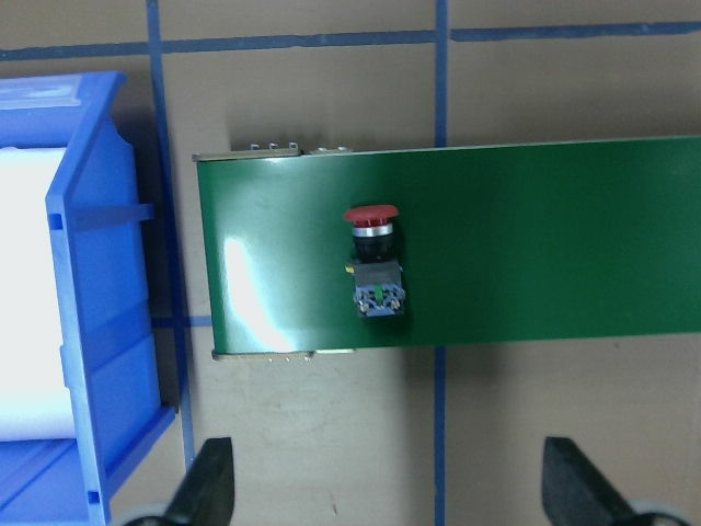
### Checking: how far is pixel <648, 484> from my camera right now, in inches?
19.1 inches

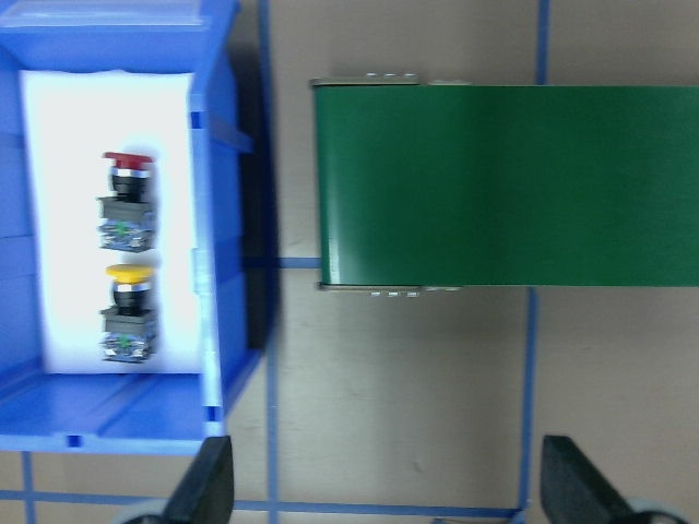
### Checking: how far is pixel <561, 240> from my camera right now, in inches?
15.3 inches

